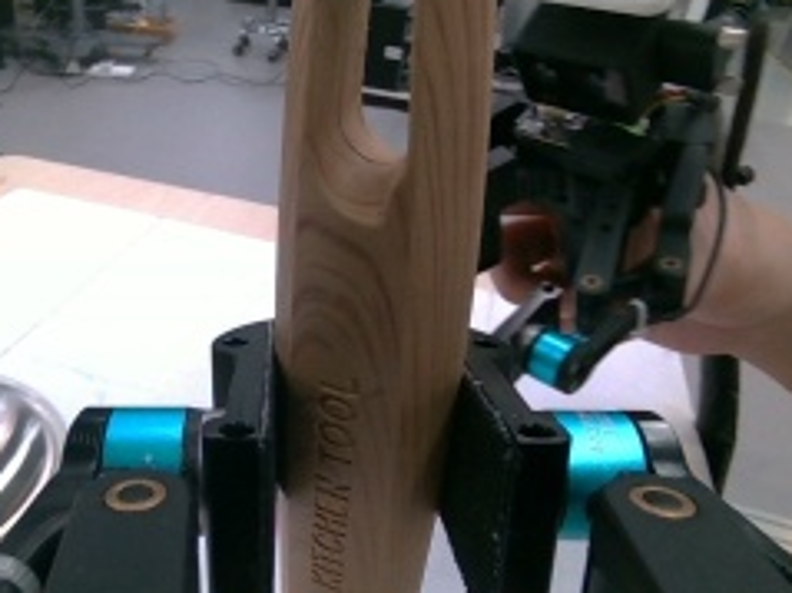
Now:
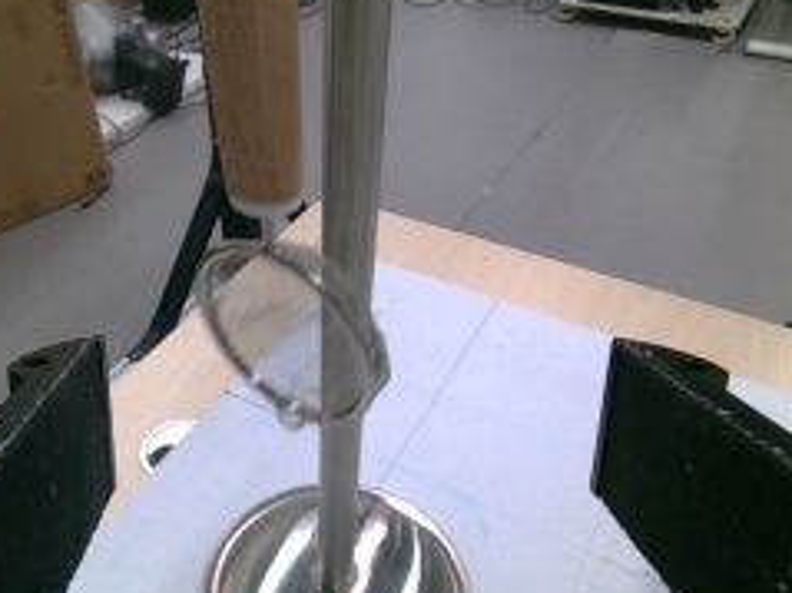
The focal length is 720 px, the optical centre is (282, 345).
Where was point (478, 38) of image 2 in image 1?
[241, 109]
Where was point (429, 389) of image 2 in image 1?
[67, 285]
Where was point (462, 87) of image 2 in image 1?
[224, 148]
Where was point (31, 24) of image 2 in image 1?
out of view
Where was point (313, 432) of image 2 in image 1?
out of view
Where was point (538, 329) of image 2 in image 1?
[199, 238]
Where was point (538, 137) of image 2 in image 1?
hidden
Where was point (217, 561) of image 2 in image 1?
out of view
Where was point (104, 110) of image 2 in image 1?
out of view
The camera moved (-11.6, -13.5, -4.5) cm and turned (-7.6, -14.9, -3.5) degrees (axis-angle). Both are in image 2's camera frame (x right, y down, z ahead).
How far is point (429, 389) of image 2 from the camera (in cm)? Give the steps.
Match in image 1: (67, 285)
Lens distortion: small
Corrected for the turn = (67, 285) rotated by (7.6, 14.9, 3.5) degrees = (265, 184)
Shift in y = 184 − 389 = -205 px
Pixels from centre = 184 − 345 = -161 px
Depth = (focal length × move down − pixels from centre × move ahead) / shift = (720 × (-13.5) − (-161) × (-4.5)) / (-205) = (-9720 − 724.5) / (-205) = -10444.5 / (-205) = 50.9 cm
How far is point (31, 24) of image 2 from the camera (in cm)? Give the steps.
Match in image 1: out of view, so can't triangulate
Depth ≈ 161.6 cm
